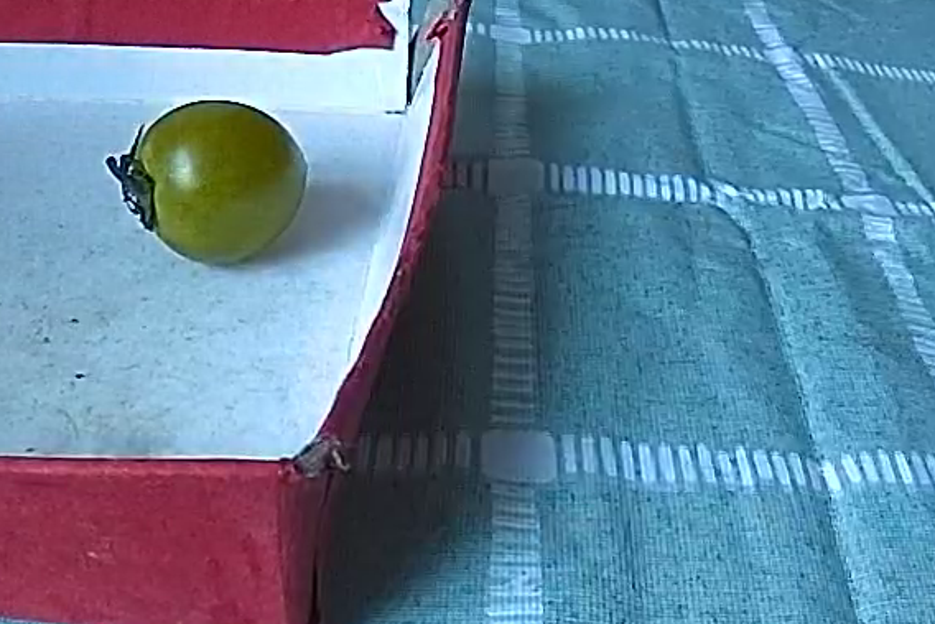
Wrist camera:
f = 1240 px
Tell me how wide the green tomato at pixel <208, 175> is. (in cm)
3.2 centimetres

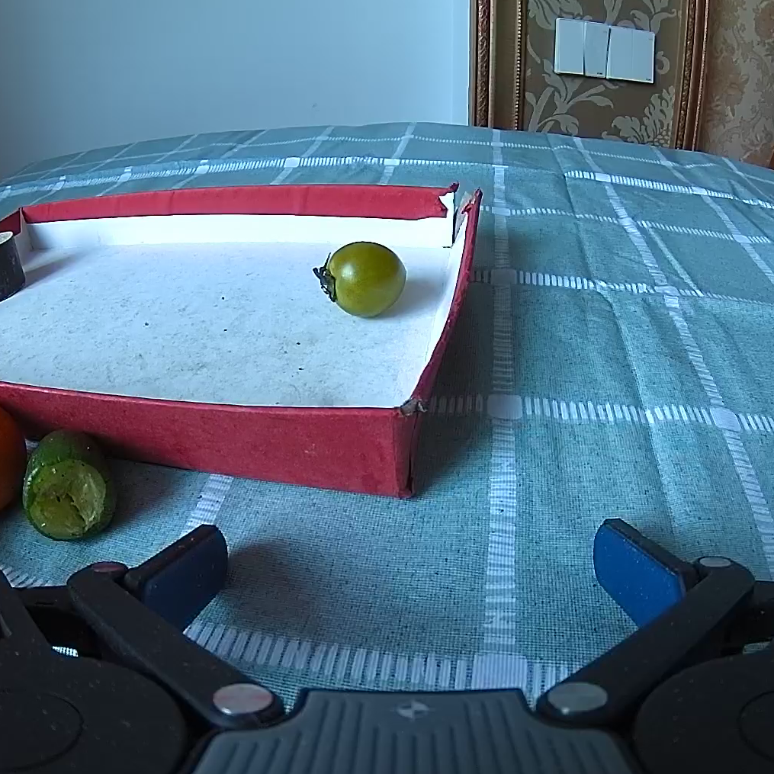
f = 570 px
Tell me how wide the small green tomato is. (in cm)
3.2 centimetres

